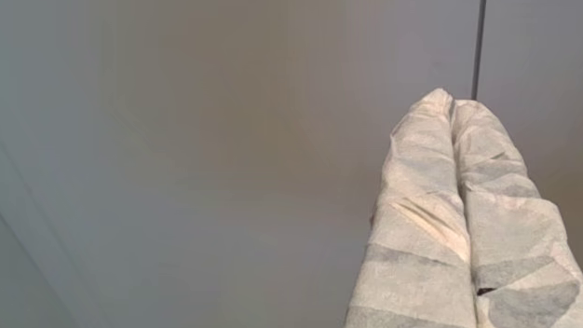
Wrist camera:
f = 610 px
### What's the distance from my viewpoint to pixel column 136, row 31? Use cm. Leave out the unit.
50.4

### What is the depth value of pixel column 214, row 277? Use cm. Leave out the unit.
71.6

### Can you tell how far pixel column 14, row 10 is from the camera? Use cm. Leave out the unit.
50.9

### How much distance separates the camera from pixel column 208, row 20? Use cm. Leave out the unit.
48.7

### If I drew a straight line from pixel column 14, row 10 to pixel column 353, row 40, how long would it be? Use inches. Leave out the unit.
10.4

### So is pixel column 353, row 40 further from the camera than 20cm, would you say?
yes

